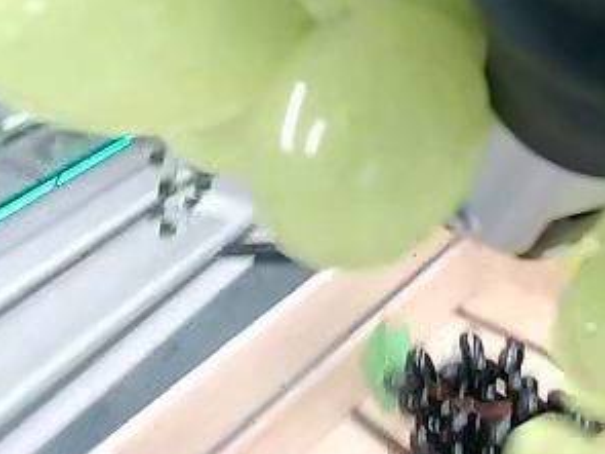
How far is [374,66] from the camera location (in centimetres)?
7.2

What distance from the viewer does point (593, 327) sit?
3.76 inches

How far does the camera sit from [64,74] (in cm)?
6.9

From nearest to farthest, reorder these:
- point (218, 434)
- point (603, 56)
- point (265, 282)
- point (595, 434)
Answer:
point (603, 56)
point (595, 434)
point (218, 434)
point (265, 282)

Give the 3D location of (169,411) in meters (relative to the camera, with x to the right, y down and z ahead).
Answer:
(-0.083, 0.117, 0.428)

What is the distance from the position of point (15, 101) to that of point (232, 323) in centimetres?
57.9

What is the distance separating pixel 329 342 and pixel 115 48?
1.474ft

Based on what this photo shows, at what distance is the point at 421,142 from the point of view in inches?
2.83

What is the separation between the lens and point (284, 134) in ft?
0.240

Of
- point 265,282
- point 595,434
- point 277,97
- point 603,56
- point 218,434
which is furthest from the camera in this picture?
point 265,282

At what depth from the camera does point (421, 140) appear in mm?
72

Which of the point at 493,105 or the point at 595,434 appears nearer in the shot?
the point at 493,105

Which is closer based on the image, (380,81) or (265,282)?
(380,81)

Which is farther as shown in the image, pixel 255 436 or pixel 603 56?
pixel 255 436

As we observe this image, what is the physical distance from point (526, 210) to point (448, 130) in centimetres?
1.6

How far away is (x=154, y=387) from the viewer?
0.605 metres

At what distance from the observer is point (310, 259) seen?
8.1cm

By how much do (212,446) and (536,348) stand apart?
265mm

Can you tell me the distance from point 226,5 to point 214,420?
41.1cm

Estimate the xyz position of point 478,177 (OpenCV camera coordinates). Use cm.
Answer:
(2.2, -0.6, 7.8)

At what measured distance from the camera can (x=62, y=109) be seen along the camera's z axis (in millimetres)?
73

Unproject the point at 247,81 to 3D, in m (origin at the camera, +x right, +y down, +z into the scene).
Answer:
(-0.006, -0.017, 0.075)

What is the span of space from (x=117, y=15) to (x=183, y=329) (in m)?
0.611
